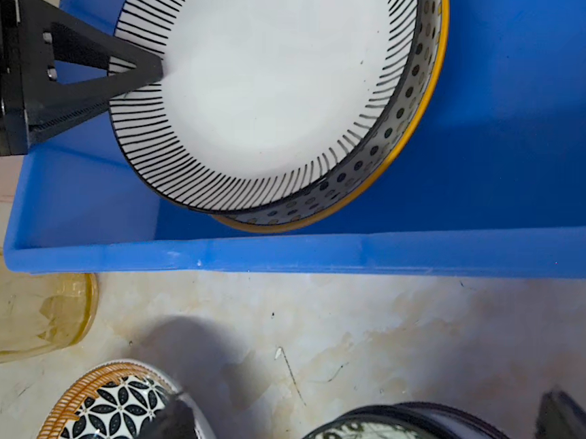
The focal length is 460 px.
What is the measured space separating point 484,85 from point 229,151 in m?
0.161

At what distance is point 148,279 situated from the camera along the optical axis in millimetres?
381

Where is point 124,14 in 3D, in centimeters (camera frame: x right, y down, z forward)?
(-11.3, -13.2, 31.9)

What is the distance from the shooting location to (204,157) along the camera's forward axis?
30.5 cm

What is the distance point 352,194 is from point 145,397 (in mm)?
202

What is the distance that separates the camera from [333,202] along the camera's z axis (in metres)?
0.232

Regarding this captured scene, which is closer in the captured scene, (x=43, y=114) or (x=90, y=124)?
(x=43, y=114)

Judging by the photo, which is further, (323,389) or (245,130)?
(245,130)

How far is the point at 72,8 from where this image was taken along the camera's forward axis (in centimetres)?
33.4

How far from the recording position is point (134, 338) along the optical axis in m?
0.380

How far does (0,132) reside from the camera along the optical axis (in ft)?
0.928

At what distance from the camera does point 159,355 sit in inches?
14.17

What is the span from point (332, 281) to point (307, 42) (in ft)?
0.457

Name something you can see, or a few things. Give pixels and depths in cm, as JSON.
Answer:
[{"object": "amber tumbler", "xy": [0, 308], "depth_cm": 35.7}, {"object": "striped plate", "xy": [275, 40], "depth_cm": 29.1}, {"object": "dotted plate", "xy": [410, 109], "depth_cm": 21.5}]

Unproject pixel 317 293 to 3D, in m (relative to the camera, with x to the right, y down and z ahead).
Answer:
(0.016, 0.040, 0.280)

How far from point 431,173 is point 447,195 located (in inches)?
0.58

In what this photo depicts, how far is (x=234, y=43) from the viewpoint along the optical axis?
30.4 cm

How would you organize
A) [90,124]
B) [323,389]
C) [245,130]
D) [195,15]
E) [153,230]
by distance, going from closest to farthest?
[323,389]
[245,130]
[195,15]
[90,124]
[153,230]
